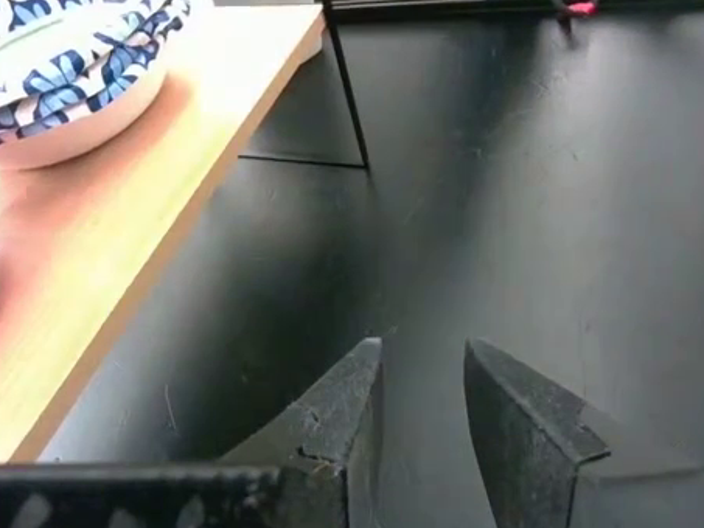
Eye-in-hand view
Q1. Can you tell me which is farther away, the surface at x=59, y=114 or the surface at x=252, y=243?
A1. The surface at x=252, y=243.

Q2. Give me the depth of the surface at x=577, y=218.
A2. 383mm.

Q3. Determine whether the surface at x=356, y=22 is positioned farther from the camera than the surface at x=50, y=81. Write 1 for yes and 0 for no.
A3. 1

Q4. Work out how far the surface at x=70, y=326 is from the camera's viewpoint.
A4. 224mm.

